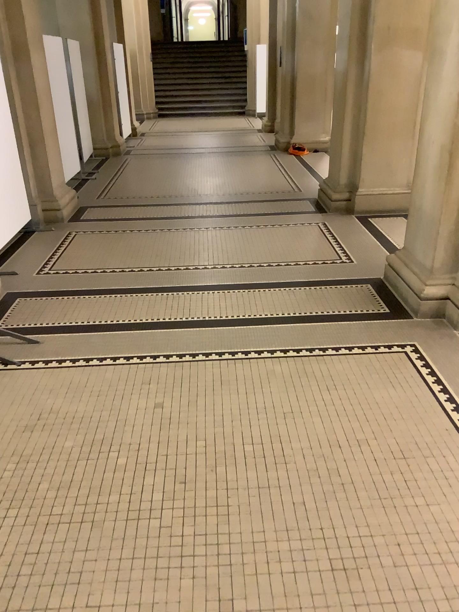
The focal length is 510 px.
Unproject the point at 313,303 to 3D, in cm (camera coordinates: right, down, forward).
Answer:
(62, 3, 373)

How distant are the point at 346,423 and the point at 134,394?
3.72ft

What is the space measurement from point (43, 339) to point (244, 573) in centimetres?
213

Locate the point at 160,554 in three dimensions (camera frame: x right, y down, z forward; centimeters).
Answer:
(-25, 93, 185)

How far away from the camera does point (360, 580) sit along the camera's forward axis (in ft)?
5.72

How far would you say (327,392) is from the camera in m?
2.74

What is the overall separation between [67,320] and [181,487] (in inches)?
72.6

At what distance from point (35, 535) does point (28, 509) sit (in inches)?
5.7

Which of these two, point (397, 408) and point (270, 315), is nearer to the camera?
point (397, 408)

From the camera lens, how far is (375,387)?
277 cm

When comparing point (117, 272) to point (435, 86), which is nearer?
point (435, 86)

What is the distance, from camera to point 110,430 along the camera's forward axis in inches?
98.3

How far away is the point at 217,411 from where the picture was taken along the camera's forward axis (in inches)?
103

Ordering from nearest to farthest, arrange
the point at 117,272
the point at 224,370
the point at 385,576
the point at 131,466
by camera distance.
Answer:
the point at 385,576 < the point at 131,466 < the point at 224,370 < the point at 117,272

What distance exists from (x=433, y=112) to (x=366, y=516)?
2540mm

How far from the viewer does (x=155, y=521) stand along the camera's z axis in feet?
6.52

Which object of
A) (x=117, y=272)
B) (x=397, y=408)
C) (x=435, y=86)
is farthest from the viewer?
(x=117, y=272)

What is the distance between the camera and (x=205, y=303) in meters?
3.79

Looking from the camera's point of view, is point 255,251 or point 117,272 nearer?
point 117,272

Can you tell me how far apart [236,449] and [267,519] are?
1.36 feet

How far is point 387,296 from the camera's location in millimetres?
3818

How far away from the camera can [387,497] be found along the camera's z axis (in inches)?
81.3

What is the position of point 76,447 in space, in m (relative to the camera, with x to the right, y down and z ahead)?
(-0.71, 0.69, 2.39)
